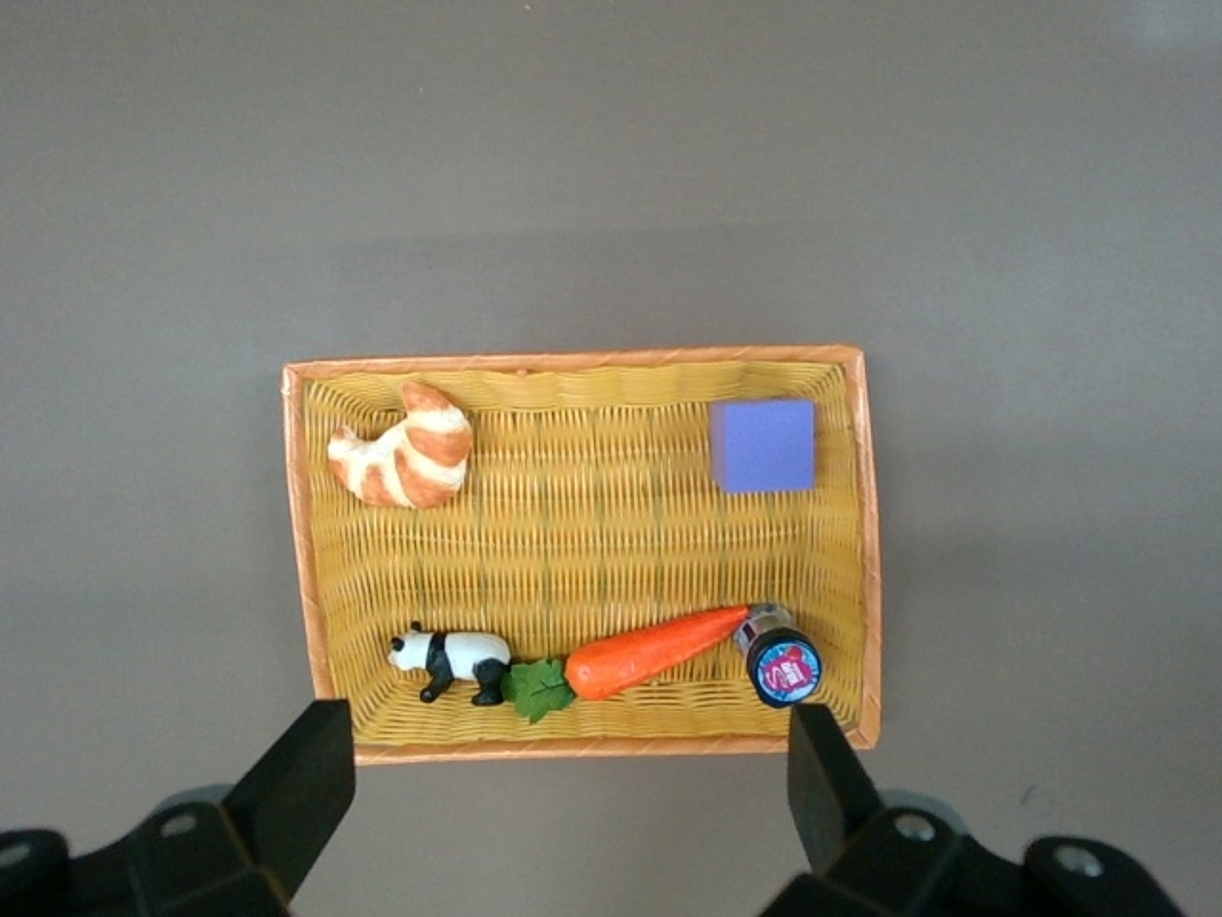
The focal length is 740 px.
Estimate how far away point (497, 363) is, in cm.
50.5
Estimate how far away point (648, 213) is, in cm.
55.3
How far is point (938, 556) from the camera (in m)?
0.578
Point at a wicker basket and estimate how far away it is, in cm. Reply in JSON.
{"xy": [592, 526], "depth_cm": 56.7}
